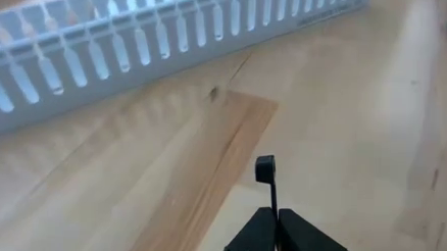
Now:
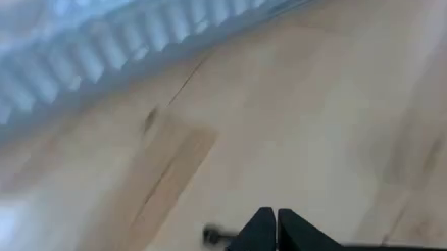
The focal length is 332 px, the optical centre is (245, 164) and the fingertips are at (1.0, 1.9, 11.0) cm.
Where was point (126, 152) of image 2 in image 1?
[193, 118]
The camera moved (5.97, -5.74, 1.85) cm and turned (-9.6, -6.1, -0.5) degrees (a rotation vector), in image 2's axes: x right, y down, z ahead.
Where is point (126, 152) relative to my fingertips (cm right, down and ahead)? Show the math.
Match in image 1: (193, 118)
Lens distortion: small
Without the rotation = (193, 118) rotated by (9.6, 6.1, 0.5) degrees = (228, 60)
Disparity in x = 228 - 126 = 102 px
Pixels from centre = 228 - 245 = -17 px
Depth = (focal length × move right - pixels from centre × move ahead) / disparity = (332 × 5.97 - (-17) × 1.85) / 102 = (1982.04 - (-31.45)) / 102 = 2013.49 / 102 = 19.7 cm
Right of the camera = (x - centre x) × depth / focal length = (126 - 245) × 19.7 / 332 = -7.1 cm
Down from the camera = (y - centre y) × depth / focal length = (152 - 164) × 19.7 / 332 = -0.7 cm
From the fingertips = (right, down, depth) - fingertips = (-7.1, -0.7, 19.7) - (1.0, 1.9, 11.0) = (-8.1, -2.6, 8.7) cm
Is that point where the fingertips would close? no
